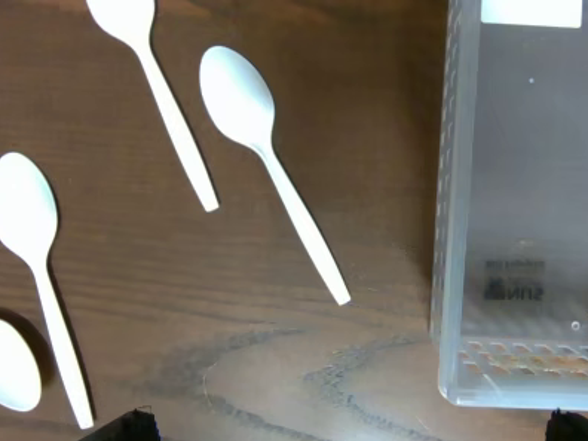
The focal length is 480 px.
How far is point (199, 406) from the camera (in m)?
0.294
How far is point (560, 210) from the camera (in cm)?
29.3
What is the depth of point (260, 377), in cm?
29.4
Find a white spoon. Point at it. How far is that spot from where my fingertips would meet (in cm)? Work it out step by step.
Where the fingertips would meet: at (343, 438), depth ≈ 9.5 cm
White spoon: at (236, 97), depth ≈ 28.1 cm
Ahead = object depth - fingertip depth = 28.1 - 9.5 = 18.6 cm
Right of the fingertips ≈ -6.4 cm
Down from the fingertips ≈ -13.3 cm
Straight-line distance = √(ahead² + right² + down²) = √(18.6² + (-6.4)² + (-13.3)²) = 23.7 cm
